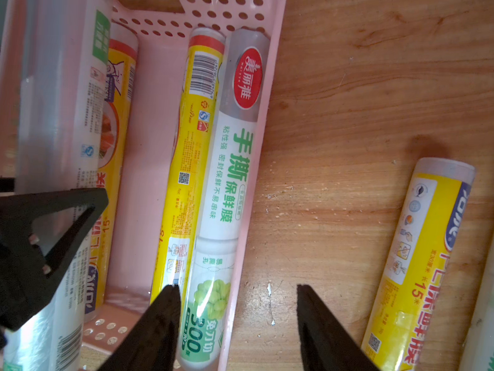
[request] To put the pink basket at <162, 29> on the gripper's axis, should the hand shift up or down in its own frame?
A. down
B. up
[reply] B
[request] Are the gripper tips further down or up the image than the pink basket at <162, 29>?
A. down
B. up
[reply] A
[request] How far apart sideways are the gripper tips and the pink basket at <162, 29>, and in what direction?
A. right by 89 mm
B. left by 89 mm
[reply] B
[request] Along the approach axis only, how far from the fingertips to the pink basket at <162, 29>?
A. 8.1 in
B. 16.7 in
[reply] A
